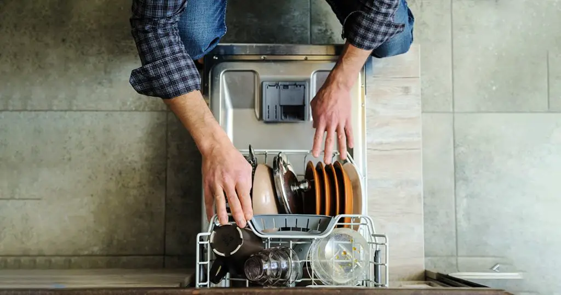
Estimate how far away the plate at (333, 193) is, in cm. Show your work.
Endpoints: (330, 164), (336, 215)
Actual span ≈ 11.2 cm
Span in pixels = √((336 - 330)² + (215 - 164)²) = 51 px
Focal length ≈ 510 px
Distance from the camera = focal length · actual span / span in pixels = 510 · 11.2 / 51 = 112.0 cm
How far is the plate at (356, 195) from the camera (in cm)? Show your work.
Endpoints: (346, 162), (358, 229)
Actual span ≈ 15.5 cm
Span in pixels = √((358 - 346)² + (229 - 162)²) = 68 px
Distance from the camera = focal length · actual span / span in pixels = 510 · 15.5 / 68 = 116.2 cm
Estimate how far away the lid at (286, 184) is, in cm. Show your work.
Endpoints: (280, 152), (292, 213)
Actual span ≈ 13.9 cm
Span in pixels = √((292 - 280)² + (213 - 152)²) = 62 px
Distance from the camera = focal length · actual span / span in pixels = 510 · 13.9 / 62 = 114.3 cm
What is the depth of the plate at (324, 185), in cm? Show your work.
Endpoints: (321, 161), (326, 215)
Actual span ≈ 12.0 cm
Span in pixels = √((326 - 321)² + (215 - 161)²) = 54 px
Distance from the camera = focal length · actual span / span in pixels = 510 · 12.0 / 54 = 113.3 cm
